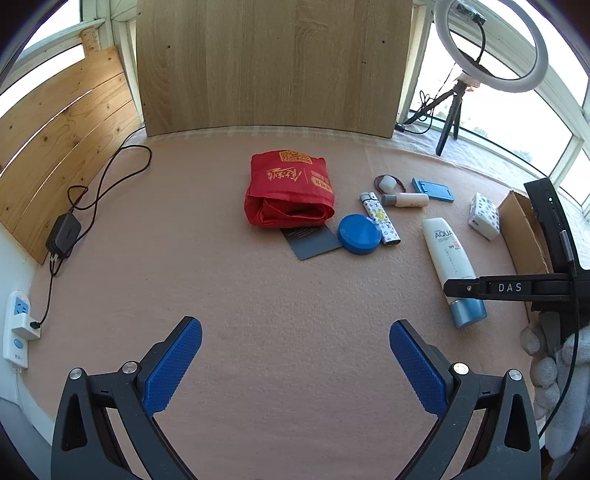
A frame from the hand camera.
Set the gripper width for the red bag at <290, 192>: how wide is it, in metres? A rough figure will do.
Somewhere near 0.10 metres.
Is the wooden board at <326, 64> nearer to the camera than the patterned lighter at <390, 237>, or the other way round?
the patterned lighter
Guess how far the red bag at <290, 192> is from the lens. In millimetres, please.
It's roughly 234 millimetres from the lens.
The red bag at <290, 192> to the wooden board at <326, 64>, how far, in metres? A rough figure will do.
Estimated: 0.29 metres.
